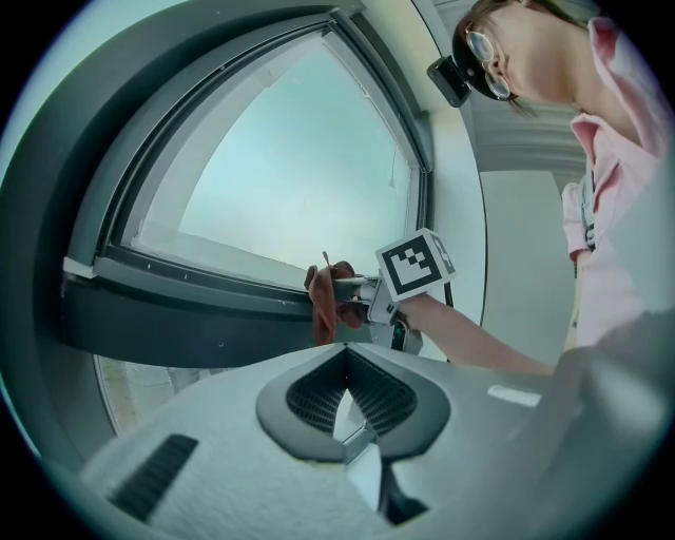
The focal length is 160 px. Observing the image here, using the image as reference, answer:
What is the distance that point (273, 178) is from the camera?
0.24 meters

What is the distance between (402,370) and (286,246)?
25.5 centimetres

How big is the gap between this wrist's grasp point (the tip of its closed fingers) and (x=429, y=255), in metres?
0.12

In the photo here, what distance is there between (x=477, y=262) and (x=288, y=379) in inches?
31.60

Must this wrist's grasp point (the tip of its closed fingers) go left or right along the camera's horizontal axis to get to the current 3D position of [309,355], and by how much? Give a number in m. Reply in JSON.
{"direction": "left", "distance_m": 0.027}

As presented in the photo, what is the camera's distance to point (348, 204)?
0.39 m

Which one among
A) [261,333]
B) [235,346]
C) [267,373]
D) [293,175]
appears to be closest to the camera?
[267,373]

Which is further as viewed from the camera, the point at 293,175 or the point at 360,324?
the point at 293,175

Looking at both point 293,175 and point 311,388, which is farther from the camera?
point 293,175

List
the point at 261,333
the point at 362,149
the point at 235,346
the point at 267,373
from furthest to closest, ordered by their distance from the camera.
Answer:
the point at 362,149
the point at 261,333
the point at 235,346
the point at 267,373

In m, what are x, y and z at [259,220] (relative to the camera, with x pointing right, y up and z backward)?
(-0.128, 0.073, -0.233)

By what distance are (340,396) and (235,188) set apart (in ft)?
0.91

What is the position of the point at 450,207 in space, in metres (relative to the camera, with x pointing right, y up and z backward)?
(0.555, 0.303, -0.688)

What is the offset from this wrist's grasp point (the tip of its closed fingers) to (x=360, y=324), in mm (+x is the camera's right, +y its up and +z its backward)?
(20, -31, -117)

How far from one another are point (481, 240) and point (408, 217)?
35.6cm

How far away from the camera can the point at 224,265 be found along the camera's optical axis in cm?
19.7

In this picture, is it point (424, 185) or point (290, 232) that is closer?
point (290, 232)

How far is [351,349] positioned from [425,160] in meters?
0.94

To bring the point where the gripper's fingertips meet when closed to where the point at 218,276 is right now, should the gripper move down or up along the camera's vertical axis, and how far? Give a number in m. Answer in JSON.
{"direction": "up", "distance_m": 0.043}

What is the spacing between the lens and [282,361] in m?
0.08

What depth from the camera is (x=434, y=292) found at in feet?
2.19

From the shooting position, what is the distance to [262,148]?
0.21 metres

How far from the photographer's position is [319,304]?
0.21 meters

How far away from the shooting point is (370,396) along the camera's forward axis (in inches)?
3.13

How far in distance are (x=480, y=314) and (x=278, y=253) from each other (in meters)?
0.76

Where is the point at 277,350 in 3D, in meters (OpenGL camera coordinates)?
(-0.086, -0.114, -0.196)

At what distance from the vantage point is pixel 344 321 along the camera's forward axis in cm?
23.2
